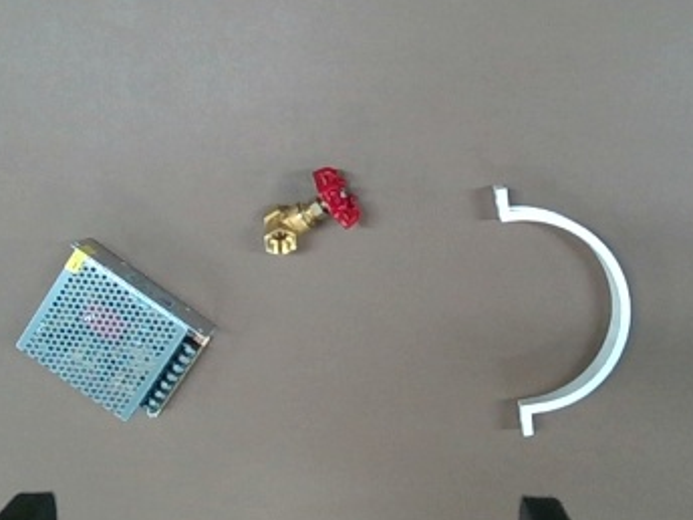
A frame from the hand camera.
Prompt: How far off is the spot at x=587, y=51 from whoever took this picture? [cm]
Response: 59.4 centimetres

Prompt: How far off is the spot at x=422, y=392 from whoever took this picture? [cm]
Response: 64.9 centimetres

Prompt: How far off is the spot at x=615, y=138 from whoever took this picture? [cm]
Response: 60.3 centimetres

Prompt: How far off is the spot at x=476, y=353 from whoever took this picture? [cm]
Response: 64.0 centimetres

